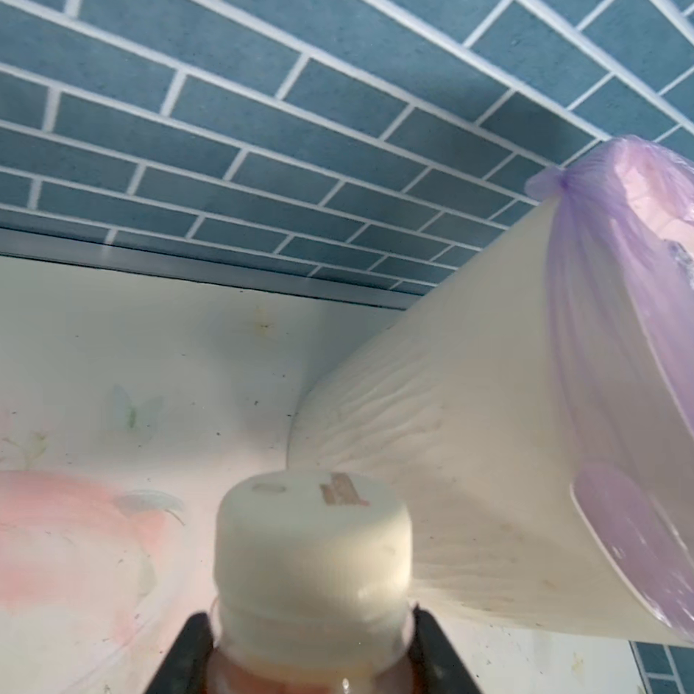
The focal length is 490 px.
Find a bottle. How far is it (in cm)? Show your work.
Position in the image: (313, 678)
Endpoints: (213, 608), (410, 608)
Size in the image = 410 - 213 = 197 px
True size ≈ 3.1 cm
Distance from the camera = focal length · true size / size in the image = 490 · 3.1 / 197 = 7.7 cm
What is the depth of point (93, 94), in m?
0.295
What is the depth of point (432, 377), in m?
0.289
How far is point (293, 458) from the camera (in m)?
0.425
